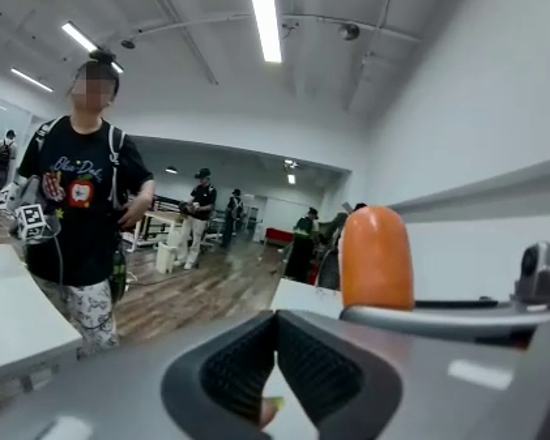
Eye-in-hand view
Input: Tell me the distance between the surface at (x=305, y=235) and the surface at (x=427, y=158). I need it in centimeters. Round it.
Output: 222 centimeters or so.
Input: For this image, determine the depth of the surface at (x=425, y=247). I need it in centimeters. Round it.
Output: Around 124 centimeters.
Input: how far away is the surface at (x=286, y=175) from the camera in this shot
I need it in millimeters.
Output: 4783 millimeters from the camera.
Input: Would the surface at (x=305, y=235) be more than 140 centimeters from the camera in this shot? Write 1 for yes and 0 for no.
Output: 1
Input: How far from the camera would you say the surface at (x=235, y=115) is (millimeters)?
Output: Its depth is about 2779 millimeters.
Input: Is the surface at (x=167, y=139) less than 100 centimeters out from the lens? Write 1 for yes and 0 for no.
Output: 0
